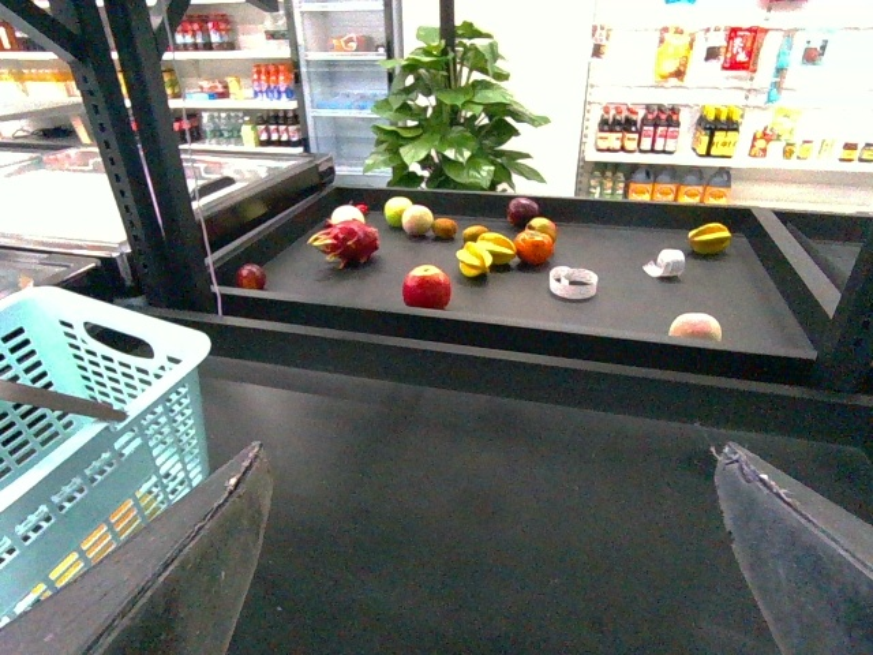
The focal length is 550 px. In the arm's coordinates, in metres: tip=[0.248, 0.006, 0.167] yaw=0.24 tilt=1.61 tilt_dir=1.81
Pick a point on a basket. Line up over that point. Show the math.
Basket: pixel (86, 481)
Going straight down, the gripper lands: below the picture
Error right in the picture ≈ -0.273 m
Error up in the picture ≈ 0.222 m
Picture right, in the arm's axes = (cos(yaw), sin(yaw)) = (cos(0.24), sin(0.24)) = (0.971, 0.238)
Picture up, in the arm's axes = (-sin(yaw), cos(yaw)) = (-0.238, 0.971)
Move = error right × picture right + error up × picture up = -0.273 × (0.971, 0.238) + 0.222 × (-0.238, 0.971) = (-0.318, 0.151) m
Target = tip + move = (0.248, 0.006) + (-0.318, 0.151) = (-0.070, 0.157) m
Distance to move = √((-0.318)² + 0.151²) = 0.352 m
Lined up already (within 0.02 m)? 0.352 ≥ 0.02, so no
